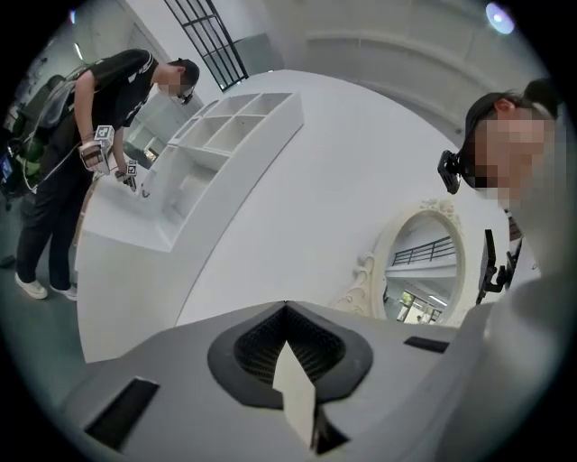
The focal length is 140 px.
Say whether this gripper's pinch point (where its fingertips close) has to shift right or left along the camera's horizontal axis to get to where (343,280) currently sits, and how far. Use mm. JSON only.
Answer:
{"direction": "right", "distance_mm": 210}

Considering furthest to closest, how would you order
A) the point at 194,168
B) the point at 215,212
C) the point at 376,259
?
the point at 194,168 > the point at 215,212 > the point at 376,259

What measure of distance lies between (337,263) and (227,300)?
54.7 cm

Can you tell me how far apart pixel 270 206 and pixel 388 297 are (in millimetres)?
669

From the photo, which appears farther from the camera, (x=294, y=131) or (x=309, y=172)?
(x=294, y=131)

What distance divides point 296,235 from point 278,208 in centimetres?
17.2

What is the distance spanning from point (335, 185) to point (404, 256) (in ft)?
1.48

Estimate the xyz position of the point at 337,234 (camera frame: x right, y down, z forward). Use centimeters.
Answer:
(21.3, 1.1, 56.9)

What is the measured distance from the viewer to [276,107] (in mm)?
584

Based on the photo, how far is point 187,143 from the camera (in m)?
0.78

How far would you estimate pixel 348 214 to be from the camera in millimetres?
582

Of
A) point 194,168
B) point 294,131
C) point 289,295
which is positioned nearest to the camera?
point 289,295

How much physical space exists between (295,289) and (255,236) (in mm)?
310

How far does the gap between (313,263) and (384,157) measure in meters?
0.71

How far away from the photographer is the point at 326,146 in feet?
2.38

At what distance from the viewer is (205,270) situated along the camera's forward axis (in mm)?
675

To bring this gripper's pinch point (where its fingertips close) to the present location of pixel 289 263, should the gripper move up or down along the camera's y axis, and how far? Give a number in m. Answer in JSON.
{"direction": "down", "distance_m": 0.083}

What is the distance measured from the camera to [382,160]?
61.9 cm

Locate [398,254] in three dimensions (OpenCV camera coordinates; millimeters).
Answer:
(457, 93, 470)

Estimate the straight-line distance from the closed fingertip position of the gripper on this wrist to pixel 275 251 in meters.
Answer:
0.51

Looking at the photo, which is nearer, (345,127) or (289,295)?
(289,295)

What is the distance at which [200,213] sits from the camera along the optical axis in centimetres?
52.8

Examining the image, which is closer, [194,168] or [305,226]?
[305,226]

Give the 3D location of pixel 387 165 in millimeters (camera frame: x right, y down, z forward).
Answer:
(538, -361, 604)

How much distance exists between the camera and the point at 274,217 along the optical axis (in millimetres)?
666

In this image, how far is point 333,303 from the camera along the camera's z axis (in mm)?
464

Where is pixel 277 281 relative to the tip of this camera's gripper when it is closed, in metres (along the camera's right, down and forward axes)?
(-0.057, 0.166, 0.459)
